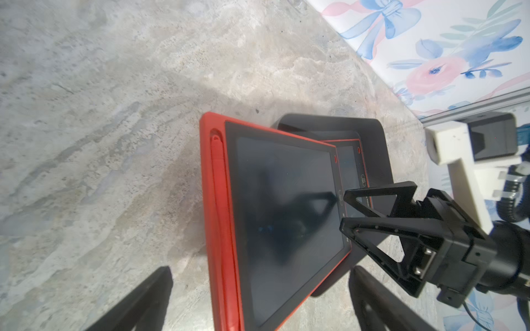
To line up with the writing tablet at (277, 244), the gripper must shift right.
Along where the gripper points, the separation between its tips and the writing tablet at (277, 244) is 34 mm.
